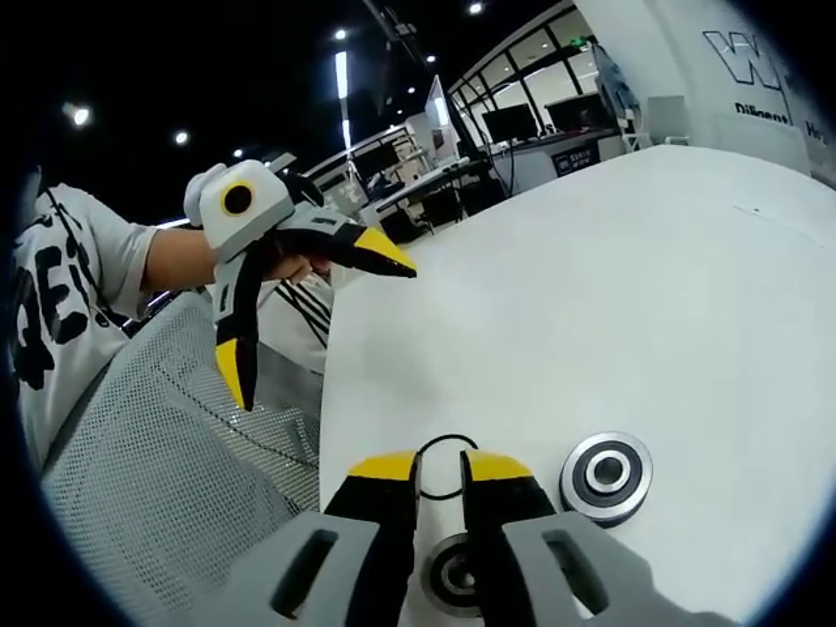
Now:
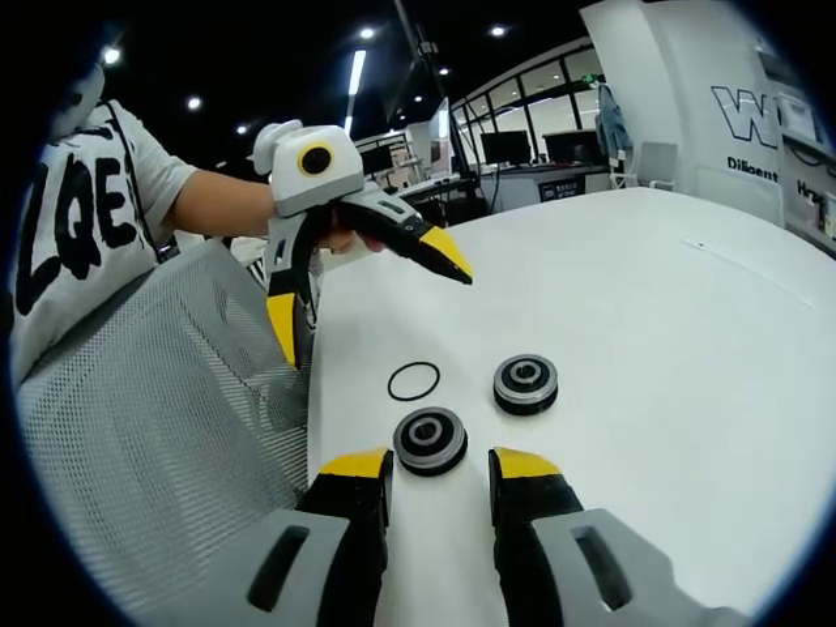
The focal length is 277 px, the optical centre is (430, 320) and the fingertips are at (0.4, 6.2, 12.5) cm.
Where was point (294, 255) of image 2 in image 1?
[237, 298]
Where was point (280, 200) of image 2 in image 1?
[216, 247]
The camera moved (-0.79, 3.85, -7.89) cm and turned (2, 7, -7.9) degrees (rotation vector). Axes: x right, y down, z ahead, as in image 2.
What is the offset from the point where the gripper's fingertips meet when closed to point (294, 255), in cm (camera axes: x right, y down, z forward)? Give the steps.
In image 1: (237, 298)
Lens distortion: too large to triangulate
Estimated depth ≈ 18.2 cm
Right of the camera ≈ -10.0 cm
Down from the camera ≈ -4.8 cm
From the fingertips = (right, down, depth) − fingertips = (-10.0, -4.8, 18.2) − (0.4, 6.2, 12.5) = (-10.4, -11.0, 5.7) cm
Between the fingers? no
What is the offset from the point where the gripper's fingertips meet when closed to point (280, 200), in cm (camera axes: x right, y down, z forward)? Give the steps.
In image 1: (216, 247)
Lens distortion: too large to triangulate
Estimated depth ≈ 17.8 cm
Right of the camera ≈ -11.8 cm
Down from the camera ≈ -9.4 cm
From the fingertips = (right, down, depth) − fingertips = (-11.8, -9.4, 17.8) − (0.4, 6.2, 12.5) = (-12.2, -15.6, 5.3) cm
Between the fingers? no
